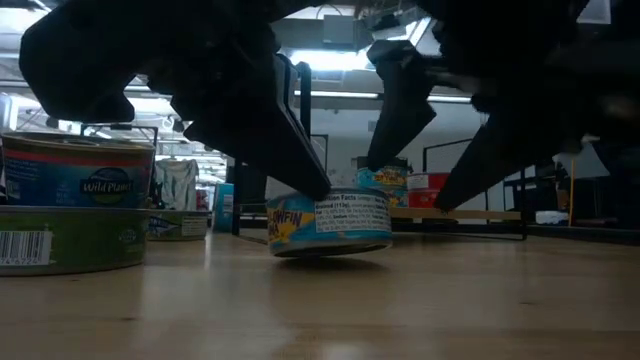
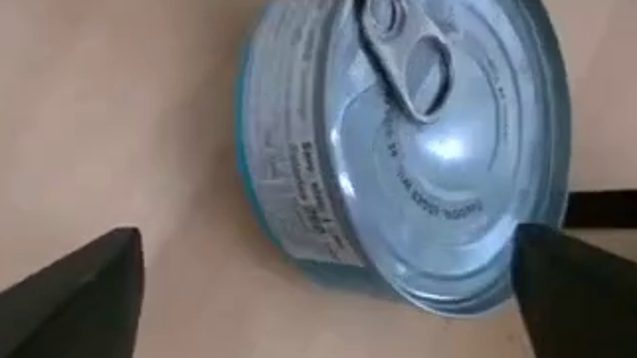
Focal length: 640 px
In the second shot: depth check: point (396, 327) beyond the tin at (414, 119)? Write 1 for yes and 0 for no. 1
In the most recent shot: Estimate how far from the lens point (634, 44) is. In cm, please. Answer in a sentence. The camera is 23.4 cm from point (634, 44).
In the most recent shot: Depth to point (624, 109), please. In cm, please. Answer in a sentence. That's 23.0 cm.
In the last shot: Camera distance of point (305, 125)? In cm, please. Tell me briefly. Somewhere near 12.4 cm.
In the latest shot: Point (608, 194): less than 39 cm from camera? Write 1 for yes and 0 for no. 1
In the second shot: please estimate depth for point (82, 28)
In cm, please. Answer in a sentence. I'd say 14.0 cm.
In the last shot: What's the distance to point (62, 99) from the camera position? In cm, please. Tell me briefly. Roughly 13.8 cm.
